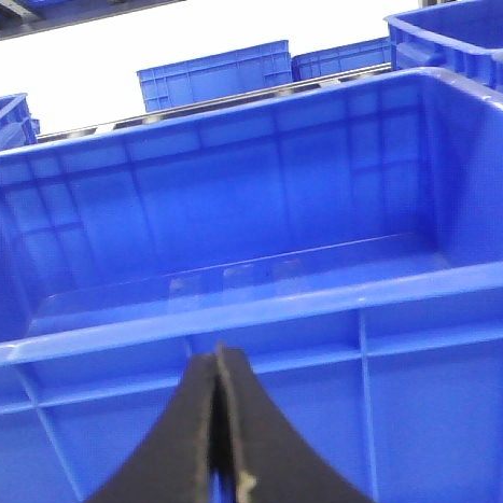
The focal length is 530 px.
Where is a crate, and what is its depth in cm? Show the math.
Position in the image: (242, 70)
Edge pixels: (142, 91), (290, 60)
Span in pixels = √((290 − 142)² + (91 − 60)²) = 151 px
Actual span ≈ 38.0 cm
Distance from the camera = focal length × actual span ÷ span in pixels = 530 × 38.0 ÷ 151 = 133.4 cm
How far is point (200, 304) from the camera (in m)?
0.483
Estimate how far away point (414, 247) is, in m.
0.492
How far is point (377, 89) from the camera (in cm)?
45.4
